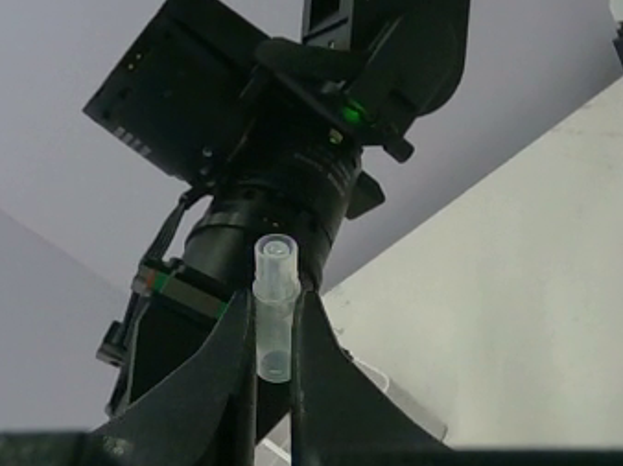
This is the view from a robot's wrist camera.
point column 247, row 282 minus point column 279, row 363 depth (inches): 5.0
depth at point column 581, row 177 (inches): 25.5
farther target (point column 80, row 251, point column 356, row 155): point column 80, row 251
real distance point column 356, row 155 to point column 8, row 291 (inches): 28.7
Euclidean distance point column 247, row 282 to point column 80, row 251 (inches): 31.5
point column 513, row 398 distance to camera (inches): 21.4
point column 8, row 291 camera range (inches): 36.1
